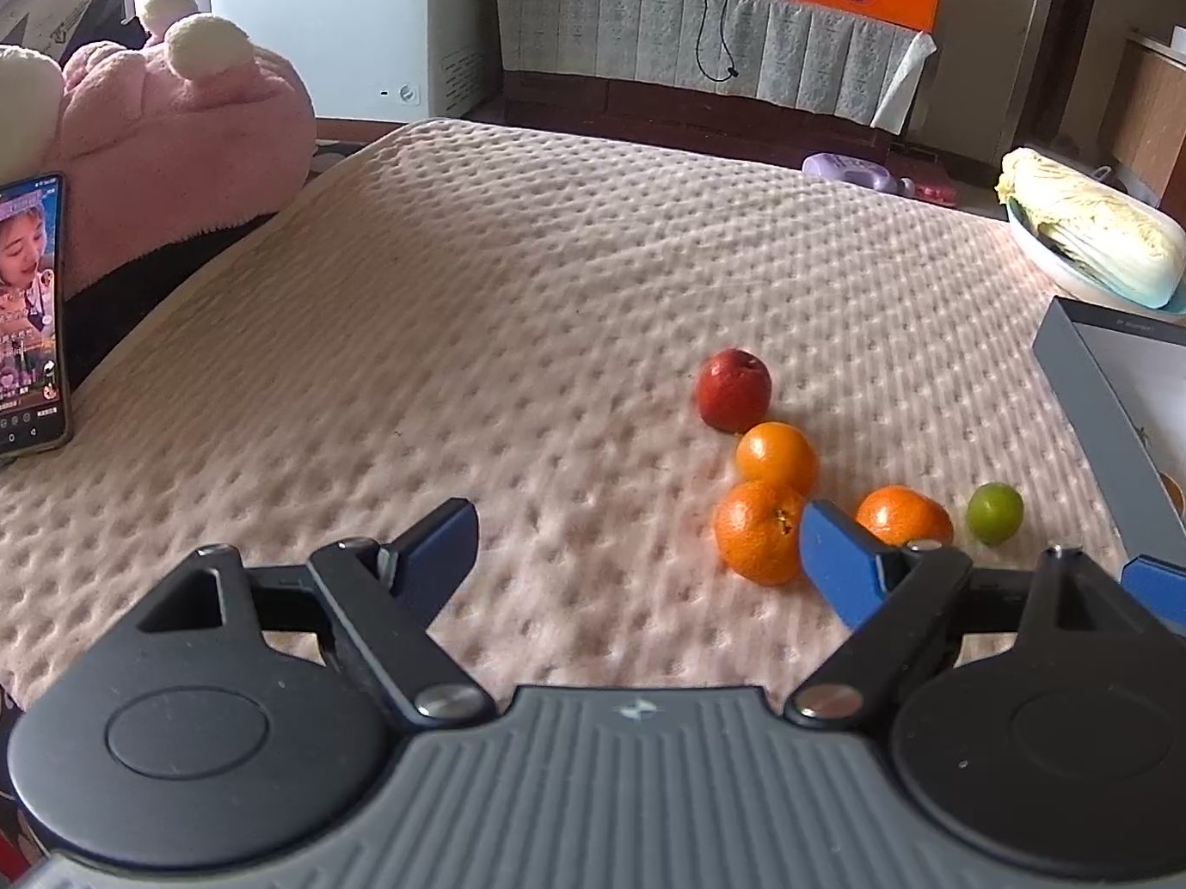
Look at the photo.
**From the camera's viewpoint, should the dark red apple be moved right or left to close the sideways gap to the pink plush toy?**
Left

**In the camera image, the pink plush toy is absent from which side of the dark red apple: right or left?**
Right

**If you cropped rows off the bottom of the photo one at a time, which of the pink plush toy or the dark red apple would disappear first?**
The dark red apple

